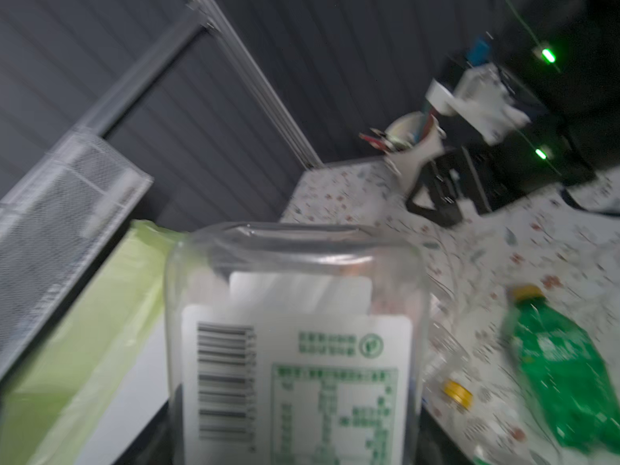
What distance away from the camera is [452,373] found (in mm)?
372

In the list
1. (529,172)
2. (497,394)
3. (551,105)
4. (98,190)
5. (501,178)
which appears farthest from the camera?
(98,190)

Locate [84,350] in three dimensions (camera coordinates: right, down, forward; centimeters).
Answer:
(-35.1, 17.1, 38.7)

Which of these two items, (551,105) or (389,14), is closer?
(551,105)

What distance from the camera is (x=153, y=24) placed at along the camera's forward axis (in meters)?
0.516

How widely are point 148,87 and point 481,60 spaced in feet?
1.838

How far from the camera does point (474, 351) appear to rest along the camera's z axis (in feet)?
1.226

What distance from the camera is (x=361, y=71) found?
0.574m

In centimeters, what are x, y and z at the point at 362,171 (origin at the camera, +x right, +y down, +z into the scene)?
(12.9, -14.5, 69.5)

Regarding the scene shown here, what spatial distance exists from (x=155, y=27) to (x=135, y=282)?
475mm

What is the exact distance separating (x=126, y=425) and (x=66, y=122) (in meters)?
0.455

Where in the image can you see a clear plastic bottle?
(295, 358)

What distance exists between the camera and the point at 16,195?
14.61 inches

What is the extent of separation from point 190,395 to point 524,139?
287mm

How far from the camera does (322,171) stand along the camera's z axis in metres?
0.789

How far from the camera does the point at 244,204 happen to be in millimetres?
712

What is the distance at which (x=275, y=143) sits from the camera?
779 millimetres
